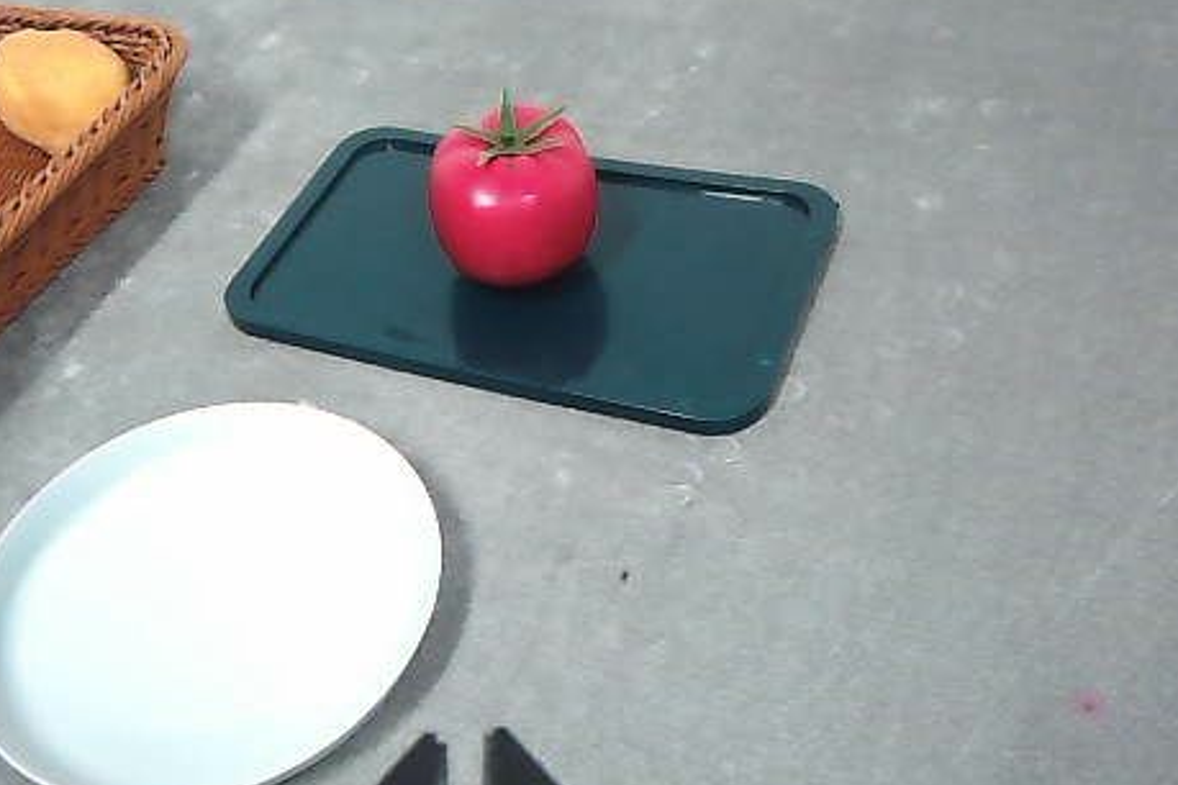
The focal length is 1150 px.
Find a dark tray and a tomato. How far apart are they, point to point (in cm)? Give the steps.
Dark tray: at (671, 329), depth ≈ 51.5 cm
Tomato: at (509, 188), depth ≈ 49.8 cm
Gap in the image plane ≈ 9.3 cm
Depth gap = 51.5 - 49.8 = 1.7 cm
Total distance = √(gap in the image plane² + depth gap²) = √(9.3² + 1.7²) = 9.5 cm
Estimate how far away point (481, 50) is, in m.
0.694
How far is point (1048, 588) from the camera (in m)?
0.411
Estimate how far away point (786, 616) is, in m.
0.418
